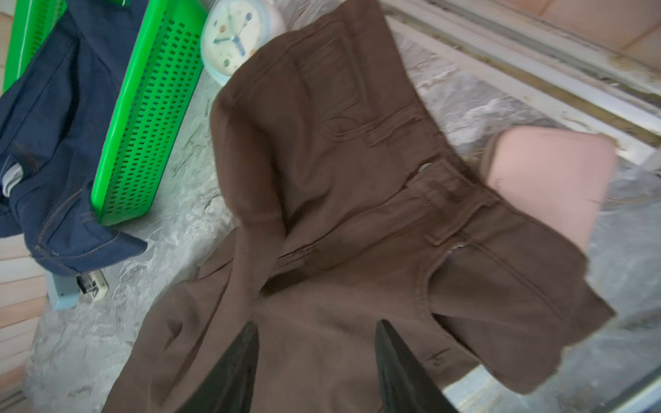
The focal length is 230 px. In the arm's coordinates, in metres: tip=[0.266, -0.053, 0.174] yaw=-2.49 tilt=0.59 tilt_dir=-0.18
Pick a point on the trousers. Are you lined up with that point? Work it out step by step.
Trousers: pixel (375, 233)
Where the gripper would land: (370, 254)
Offset right in the picture ~ 0.002 m
Offset up in the picture ~ 0.016 m
Picture right, in the arm's axes = (cos(yaw), sin(yaw)) = (cos(-2.49), sin(-2.49)) = (-0.795, -0.606)
Picture up, in the arm's axes = (-sin(yaw), cos(yaw)) = (0.606, -0.795)
Move = offset right * picture right + offset up * picture up = 0.002 * (-0.795, -0.606) + 0.016 * (0.606, -0.795) = (0.008, -0.014) m
Target = tip + move = (0.266, -0.053) + (0.008, -0.014) = (0.274, -0.067) m
Length of the move = sqrt(0.008**2 + (-0.014)**2) = 0.016 m
Lined up (within 0.02 m)? 0.016 < 0.02, so yes
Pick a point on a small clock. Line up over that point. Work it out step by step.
Small clock: pixel (244, 23)
Where the gripper would land: (370, 254)
Offset right in the picture ~ -0.138 m
Offset up in the picture ~ 0.228 m
Picture right, in the arm's axes = (cos(yaw), sin(yaw)) = (cos(-2.49), sin(-2.49)) = (-0.795, -0.606)
Picture up, in the arm's axes = (-sin(yaw), cos(yaw)) = (0.606, -0.795)
Move = offset right * picture right + offset up * picture up = -0.138 * (-0.795, -0.606) + 0.228 * (0.606, -0.795) = (0.248, -0.098) m
Target = tip + move = (0.266, -0.053) + (0.248, -0.098) = (0.514, -0.151) m
Length of the move = sqrt(0.248**2 + (-0.098)**2) = 0.267 m
Lined up to begin with (within 0.02 m)? 0.267 >= 0.02, so no
